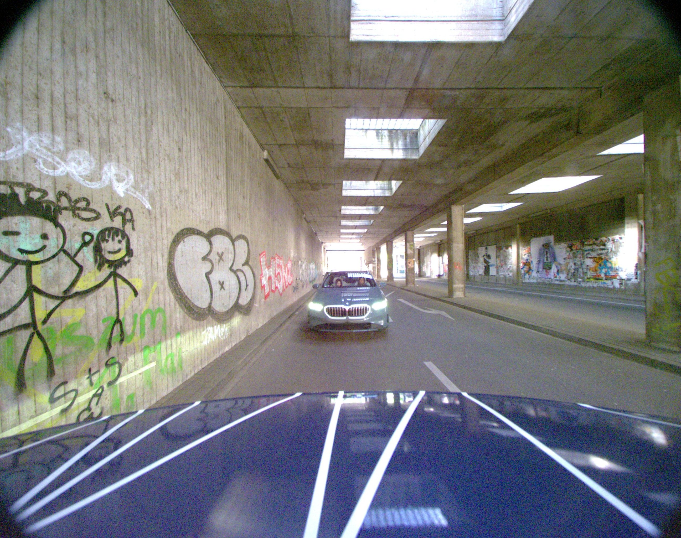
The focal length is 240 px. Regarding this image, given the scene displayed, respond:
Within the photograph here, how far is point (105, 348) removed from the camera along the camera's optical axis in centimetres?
217

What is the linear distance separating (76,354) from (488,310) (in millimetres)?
9434

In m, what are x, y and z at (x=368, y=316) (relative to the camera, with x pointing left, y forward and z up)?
(-0.55, 4.98, -0.93)

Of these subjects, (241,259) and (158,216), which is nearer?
(158,216)

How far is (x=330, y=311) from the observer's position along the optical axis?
5.09 meters

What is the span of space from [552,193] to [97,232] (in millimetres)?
15270

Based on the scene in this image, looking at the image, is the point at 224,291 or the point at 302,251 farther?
the point at 302,251

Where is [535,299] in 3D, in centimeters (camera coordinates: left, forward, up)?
(-942, 1161, -133)

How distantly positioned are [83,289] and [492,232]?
24.4m

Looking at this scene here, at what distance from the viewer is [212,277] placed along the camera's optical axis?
4032mm

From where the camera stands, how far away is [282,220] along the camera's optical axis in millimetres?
9222

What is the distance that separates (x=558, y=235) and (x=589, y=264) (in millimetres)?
2510

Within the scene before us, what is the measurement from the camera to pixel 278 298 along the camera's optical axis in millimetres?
8289

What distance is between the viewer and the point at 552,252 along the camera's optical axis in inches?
588

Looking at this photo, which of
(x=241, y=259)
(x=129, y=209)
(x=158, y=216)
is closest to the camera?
(x=129, y=209)

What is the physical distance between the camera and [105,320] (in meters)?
2.18

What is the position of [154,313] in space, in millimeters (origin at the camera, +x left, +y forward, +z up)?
(2162, 2760, -475)

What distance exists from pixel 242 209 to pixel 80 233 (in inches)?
137

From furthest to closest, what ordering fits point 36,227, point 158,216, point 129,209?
1. point 158,216
2. point 129,209
3. point 36,227

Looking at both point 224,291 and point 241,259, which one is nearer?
point 224,291

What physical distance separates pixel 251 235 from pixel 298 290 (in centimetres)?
674

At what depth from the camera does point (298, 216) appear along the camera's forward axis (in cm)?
1279

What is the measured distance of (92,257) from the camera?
6.76 ft
